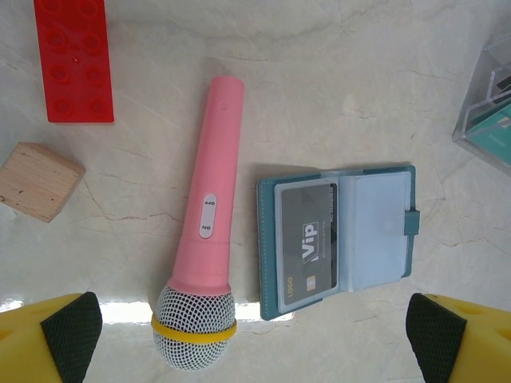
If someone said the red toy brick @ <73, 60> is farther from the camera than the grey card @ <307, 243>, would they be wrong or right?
Wrong

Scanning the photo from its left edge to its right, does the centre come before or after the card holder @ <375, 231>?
Before

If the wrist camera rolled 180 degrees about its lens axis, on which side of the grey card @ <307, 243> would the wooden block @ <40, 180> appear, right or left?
Right

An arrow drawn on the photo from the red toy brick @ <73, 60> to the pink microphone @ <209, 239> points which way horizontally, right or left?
Right

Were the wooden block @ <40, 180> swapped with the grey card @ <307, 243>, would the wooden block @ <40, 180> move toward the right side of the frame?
Yes

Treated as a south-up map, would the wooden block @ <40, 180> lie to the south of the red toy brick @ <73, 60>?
No

